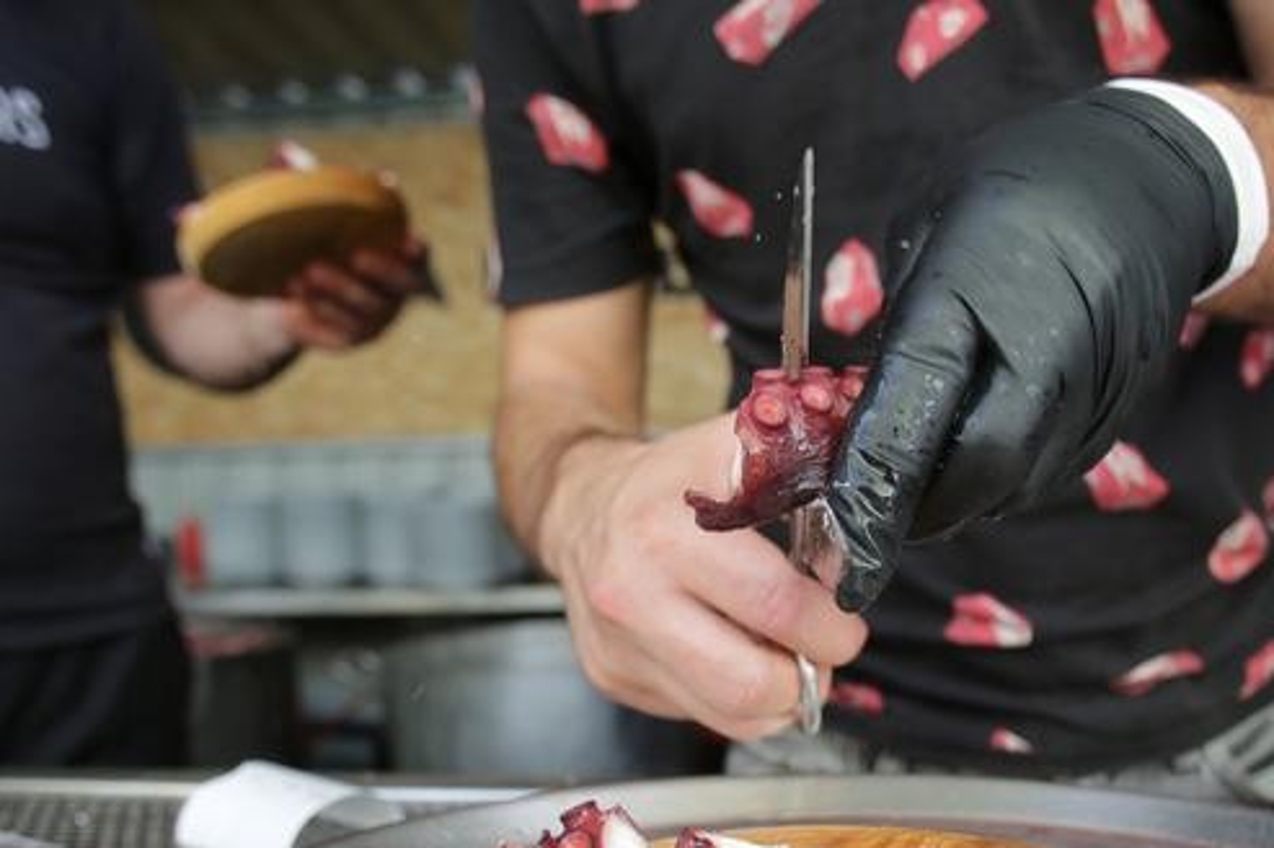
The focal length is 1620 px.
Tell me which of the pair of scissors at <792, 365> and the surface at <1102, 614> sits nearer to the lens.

The pair of scissors at <792, 365> is nearer the lens.

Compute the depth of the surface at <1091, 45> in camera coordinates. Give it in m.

It's roughly 0.752 m from the lens.

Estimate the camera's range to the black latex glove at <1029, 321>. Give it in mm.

About 476 mm.

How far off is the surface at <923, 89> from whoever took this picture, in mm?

752 mm from the camera.

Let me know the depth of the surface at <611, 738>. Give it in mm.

About 1271 mm.

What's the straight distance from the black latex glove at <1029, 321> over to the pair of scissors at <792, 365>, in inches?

roughly 3.0 in

